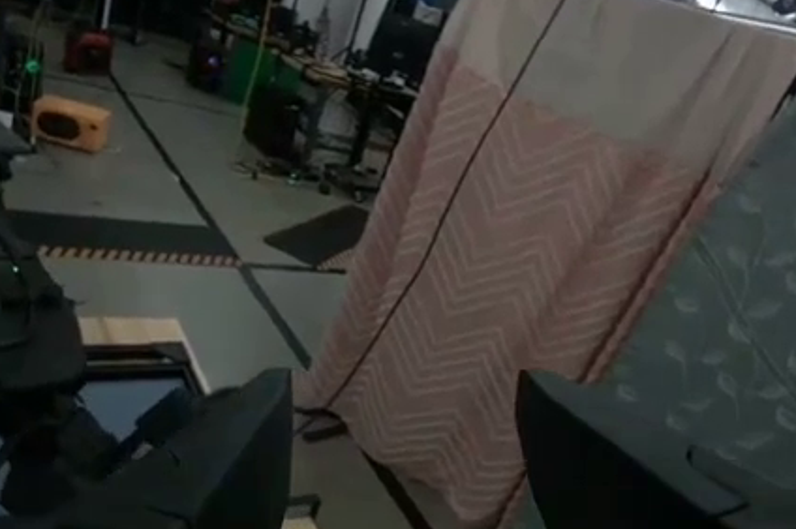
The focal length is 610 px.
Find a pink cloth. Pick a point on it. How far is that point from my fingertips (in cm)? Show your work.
Where the fingertips would meet: pixel (412, 393), depth ≈ 10.9 cm
Pink cloth: pixel (633, 117), depth ≈ 159.4 cm
Forward = object depth - fingertip depth = 159.4 - 10.9 = 148.5 cm
Right of the fingertips ≈ 72.6 cm
Down from the fingertips ≈ -47.0 cm
Distance = √(forward² + right² + down²) = √(148.5² + 72.6² + (-47.0)²) = 171.8 cm
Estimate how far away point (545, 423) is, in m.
0.09
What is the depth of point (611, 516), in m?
0.08
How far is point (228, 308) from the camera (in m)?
2.83
